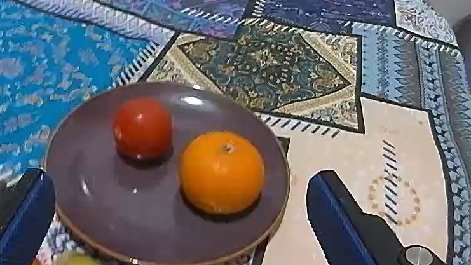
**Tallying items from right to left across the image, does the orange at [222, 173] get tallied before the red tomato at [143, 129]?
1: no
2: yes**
2

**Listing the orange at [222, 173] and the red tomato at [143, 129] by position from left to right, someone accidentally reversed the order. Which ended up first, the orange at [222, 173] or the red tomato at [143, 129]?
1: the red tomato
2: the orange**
2

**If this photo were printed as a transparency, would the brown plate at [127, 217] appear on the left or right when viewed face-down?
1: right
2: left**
1

